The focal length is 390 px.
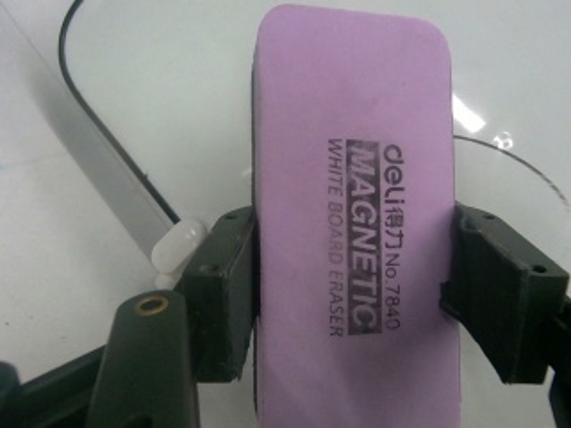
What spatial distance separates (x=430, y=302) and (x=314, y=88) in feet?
0.192

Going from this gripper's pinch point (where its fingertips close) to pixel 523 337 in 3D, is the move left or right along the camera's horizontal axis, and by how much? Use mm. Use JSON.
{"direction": "right", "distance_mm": 24}

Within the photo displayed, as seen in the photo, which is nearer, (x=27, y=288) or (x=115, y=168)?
(x=27, y=288)

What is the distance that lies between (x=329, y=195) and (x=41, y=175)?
0.466 ft

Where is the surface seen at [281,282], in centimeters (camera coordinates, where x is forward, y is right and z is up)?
(8.9, -0.1, -1.6)

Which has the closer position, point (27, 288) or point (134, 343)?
point (134, 343)

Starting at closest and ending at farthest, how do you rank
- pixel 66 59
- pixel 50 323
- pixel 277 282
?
pixel 277 282 < pixel 50 323 < pixel 66 59

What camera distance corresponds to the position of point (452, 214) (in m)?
0.092

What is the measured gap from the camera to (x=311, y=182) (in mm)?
90

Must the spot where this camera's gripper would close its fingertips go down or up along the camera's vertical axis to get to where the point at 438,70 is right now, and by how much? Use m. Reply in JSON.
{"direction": "up", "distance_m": 0.043}

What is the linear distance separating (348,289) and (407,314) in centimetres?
1.6

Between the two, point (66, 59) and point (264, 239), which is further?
point (66, 59)

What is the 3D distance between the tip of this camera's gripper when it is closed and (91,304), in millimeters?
101

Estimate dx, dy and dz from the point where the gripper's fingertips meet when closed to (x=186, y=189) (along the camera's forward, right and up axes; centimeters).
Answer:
(3.7, -5.6, 1.5)

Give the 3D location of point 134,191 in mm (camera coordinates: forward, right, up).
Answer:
(184, -68, 10)

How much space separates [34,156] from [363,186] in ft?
0.511

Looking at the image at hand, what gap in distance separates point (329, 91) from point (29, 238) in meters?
0.131

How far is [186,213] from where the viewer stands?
0.147m

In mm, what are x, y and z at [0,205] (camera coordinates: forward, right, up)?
(160, -110, 3)

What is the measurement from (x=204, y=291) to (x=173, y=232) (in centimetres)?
7.6

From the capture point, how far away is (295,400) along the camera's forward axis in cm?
8.7

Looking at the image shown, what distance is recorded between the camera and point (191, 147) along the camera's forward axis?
150 mm

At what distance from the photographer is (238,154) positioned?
143 mm

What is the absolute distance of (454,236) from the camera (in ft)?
0.300

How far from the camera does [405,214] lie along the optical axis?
0.090 meters

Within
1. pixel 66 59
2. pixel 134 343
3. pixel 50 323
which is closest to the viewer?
pixel 134 343

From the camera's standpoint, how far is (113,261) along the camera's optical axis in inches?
6.34
